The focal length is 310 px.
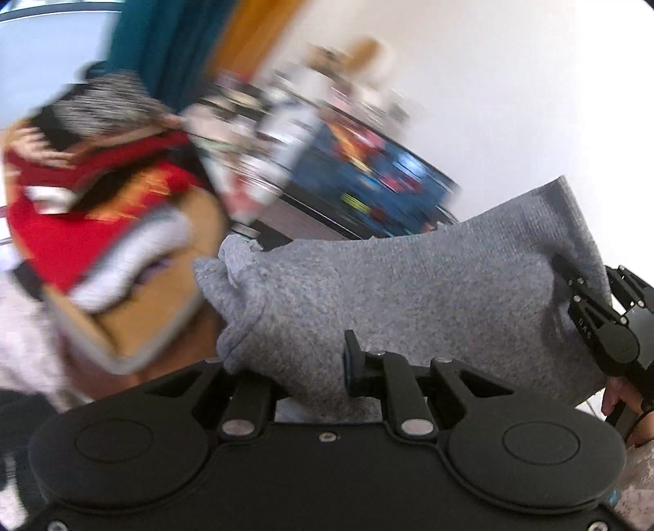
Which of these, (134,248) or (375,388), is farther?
(134,248)

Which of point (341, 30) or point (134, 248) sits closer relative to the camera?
point (134, 248)

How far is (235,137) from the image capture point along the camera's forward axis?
698 mm

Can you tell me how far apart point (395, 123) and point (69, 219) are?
90.5 centimetres

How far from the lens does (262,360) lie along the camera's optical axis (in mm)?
84

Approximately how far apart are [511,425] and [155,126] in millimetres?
695

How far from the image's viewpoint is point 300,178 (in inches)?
26.19

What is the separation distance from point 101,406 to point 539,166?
0.90 metres

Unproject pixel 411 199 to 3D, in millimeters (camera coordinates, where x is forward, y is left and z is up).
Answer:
(658, -188, 166)

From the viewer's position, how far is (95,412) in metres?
0.05

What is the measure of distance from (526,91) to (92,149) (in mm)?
1003

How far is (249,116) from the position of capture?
0.73 meters

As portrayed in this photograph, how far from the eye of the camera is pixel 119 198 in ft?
1.57

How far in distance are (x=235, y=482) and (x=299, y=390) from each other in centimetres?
4.6

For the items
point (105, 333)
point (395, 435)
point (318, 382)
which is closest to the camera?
point (395, 435)

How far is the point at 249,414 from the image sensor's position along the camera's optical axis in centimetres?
6.4

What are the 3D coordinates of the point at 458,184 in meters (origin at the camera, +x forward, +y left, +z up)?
(0.796, -0.376, 0.254)

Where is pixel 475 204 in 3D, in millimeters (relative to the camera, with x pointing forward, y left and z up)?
(780, -416, 192)

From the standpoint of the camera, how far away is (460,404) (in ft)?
0.21

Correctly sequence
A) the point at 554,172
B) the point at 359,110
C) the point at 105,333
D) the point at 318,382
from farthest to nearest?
the point at 359,110, the point at 554,172, the point at 105,333, the point at 318,382

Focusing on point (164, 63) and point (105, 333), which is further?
point (164, 63)

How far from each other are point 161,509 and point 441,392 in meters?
0.08

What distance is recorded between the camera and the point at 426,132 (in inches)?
32.45
